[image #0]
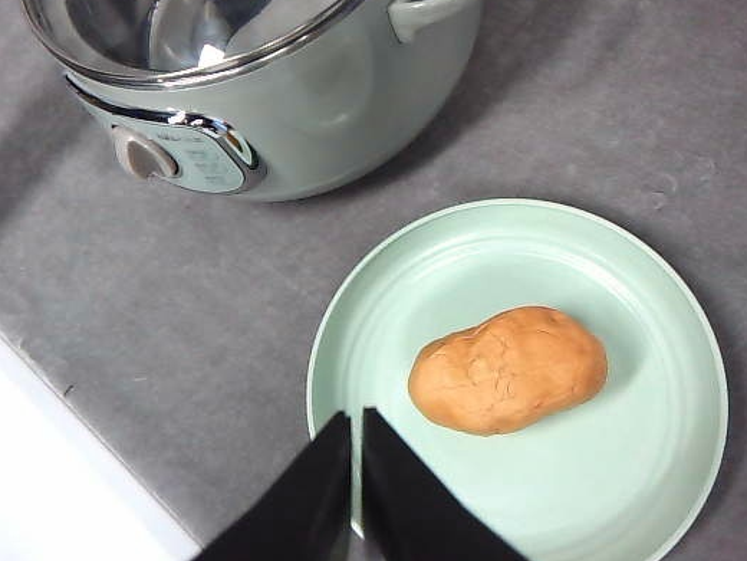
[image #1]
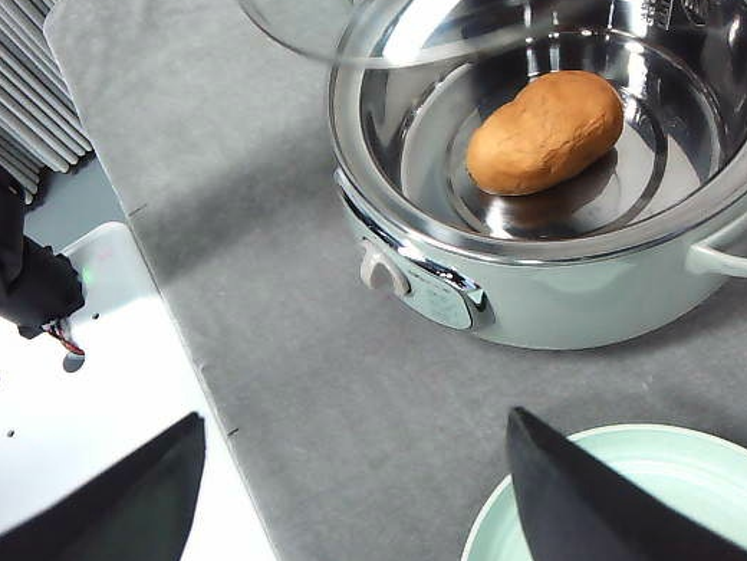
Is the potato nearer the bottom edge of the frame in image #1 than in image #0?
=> No.
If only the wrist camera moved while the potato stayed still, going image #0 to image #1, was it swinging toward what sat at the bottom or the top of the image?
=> The bottom.
